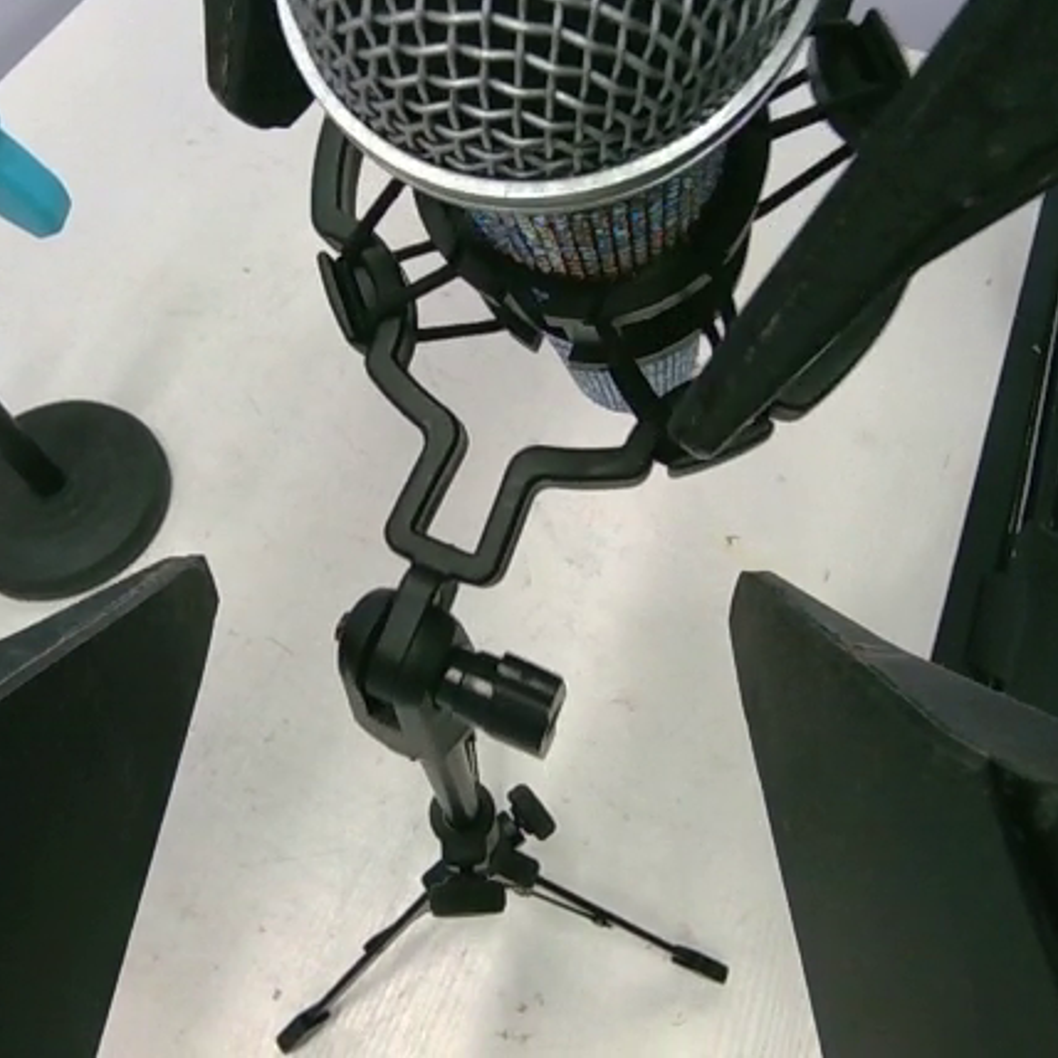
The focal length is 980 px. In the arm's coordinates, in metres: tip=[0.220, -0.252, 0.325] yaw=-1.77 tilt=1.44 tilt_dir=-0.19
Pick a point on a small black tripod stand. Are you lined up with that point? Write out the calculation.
Small black tripod stand: at (418, 685)
Where the gripper would land, going straight down: (517, 898)
Error right in the picture: about -0.007 m
Error up in the picture: about -0.014 m, ignoring height (the point only appears above the landing spot because of the viewpoint)
Picture right, in the arm's axes = (cos(yaw), sin(yaw)) = (cos(-1.77), sin(-1.77)) = (-0.198, -0.980)
Picture up, in the arm's axes = (-sin(yaw), cos(yaw)) = (0.980, -0.198)
Move = error right * picture right + error up * picture up = -0.007 * (-0.198, -0.980) + (-0.014) * (0.980, -0.198) = (-0.012, 0.010) m
Target = tip + move = (0.220, -0.252) + (-0.012, 0.010) = (0.208, -0.242) m
Distance to move = sqrt((-0.012)^2 + 0.010^2) = 0.016 m
Lined up (within 0.02 m)? 0.016 < 0.02, so yes
